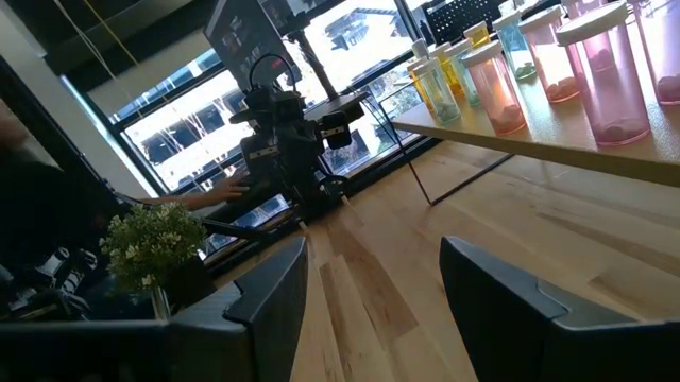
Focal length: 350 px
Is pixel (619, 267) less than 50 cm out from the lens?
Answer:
Yes
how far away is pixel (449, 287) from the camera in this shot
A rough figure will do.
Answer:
10 cm
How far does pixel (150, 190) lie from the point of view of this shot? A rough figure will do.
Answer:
344 cm
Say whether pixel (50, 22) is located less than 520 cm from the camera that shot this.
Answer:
Yes
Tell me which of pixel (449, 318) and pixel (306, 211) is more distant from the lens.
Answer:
Pixel (306, 211)
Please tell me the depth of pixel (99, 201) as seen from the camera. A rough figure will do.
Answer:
67 cm
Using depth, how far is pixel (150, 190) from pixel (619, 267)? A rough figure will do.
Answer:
386 cm
